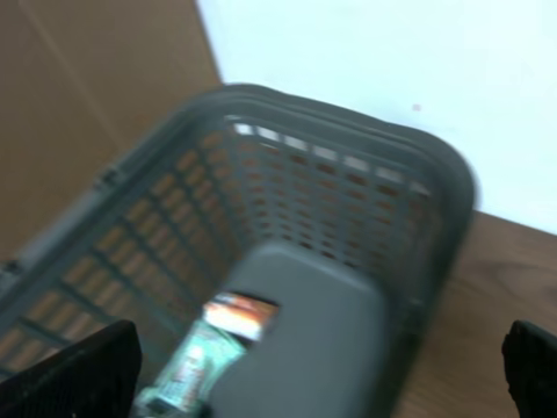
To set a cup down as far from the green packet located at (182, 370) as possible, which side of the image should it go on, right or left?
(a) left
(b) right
b

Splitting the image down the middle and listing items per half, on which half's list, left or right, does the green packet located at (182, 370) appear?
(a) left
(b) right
a

